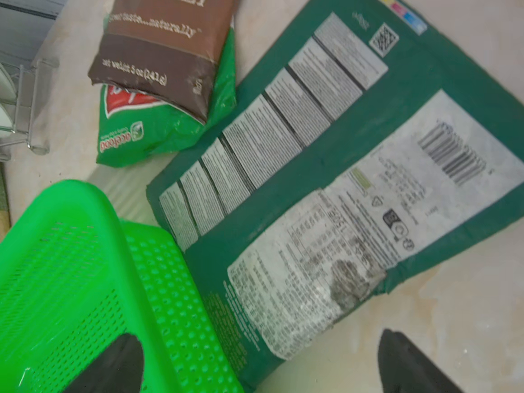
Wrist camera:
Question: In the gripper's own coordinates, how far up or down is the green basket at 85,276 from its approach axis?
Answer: Go 12.8 centimetres down.

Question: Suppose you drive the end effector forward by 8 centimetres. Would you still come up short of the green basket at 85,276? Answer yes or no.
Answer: Yes

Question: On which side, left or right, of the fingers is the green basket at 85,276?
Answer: Left for the green basket at 85,276.

